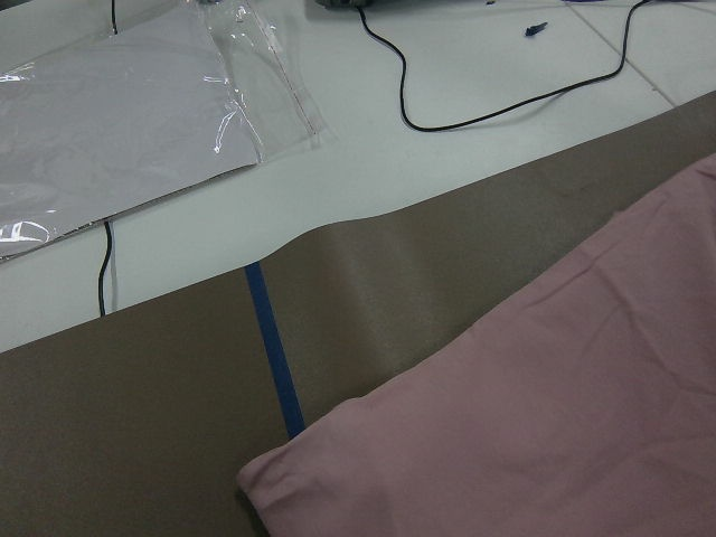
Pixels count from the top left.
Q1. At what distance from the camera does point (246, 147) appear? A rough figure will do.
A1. about 54 cm

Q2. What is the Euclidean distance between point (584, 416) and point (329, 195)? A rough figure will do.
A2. about 31 cm

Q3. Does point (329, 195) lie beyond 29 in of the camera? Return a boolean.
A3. false

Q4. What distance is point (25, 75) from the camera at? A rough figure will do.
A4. about 65 cm

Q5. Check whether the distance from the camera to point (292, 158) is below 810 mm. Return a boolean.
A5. true

